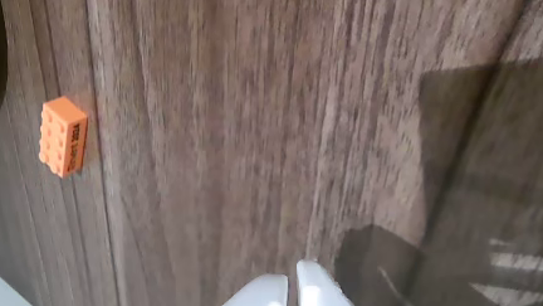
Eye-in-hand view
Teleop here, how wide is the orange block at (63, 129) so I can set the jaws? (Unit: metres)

0.021 metres or so.

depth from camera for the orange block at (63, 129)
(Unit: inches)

The orange block at (63, 129) sits about 7.8 inches away.

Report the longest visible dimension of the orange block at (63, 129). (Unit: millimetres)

I make the orange block at (63, 129) about 39 millimetres.

